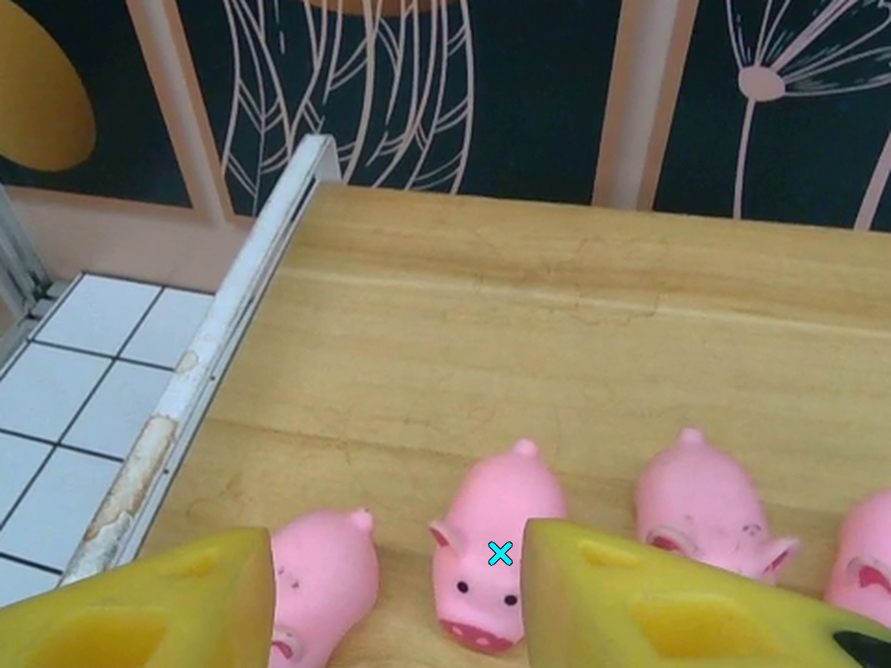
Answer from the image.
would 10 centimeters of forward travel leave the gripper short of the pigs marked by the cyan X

No

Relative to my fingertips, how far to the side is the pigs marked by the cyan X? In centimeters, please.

Right by 2.6 centimeters

